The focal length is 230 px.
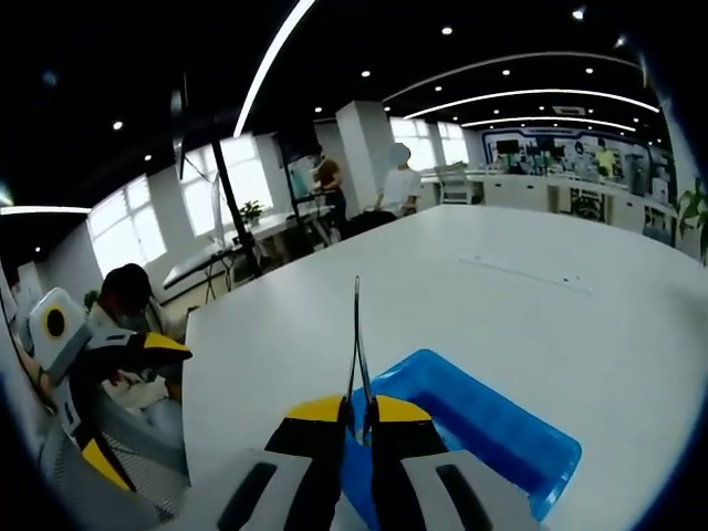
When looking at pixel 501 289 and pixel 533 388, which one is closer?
pixel 533 388

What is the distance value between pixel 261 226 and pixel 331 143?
2.99 meters

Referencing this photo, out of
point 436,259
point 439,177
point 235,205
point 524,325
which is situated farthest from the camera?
point 439,177

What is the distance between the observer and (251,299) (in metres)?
0.53

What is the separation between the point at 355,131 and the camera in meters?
3.43

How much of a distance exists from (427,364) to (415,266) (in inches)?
12.64

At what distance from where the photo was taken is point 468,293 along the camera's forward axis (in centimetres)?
34.2

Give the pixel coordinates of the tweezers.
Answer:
[358, 336]

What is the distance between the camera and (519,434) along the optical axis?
0.11 metres

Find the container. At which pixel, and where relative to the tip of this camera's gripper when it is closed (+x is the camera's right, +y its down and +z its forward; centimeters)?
(486,431), offset (10.0, 5.6, 1.3)

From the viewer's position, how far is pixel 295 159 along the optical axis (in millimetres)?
1640

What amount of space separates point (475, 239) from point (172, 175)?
4.54 metres

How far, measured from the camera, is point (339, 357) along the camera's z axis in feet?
0.93

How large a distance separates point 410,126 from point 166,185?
5543 millimetres

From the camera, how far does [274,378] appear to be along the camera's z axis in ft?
0.88

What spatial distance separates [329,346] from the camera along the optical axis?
308mm

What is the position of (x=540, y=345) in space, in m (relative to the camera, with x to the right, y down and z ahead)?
(0.215, 0.071, 0.204)

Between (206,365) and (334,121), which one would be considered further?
(334,121)

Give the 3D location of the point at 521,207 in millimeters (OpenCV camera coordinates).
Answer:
(1722, -806, 1900)
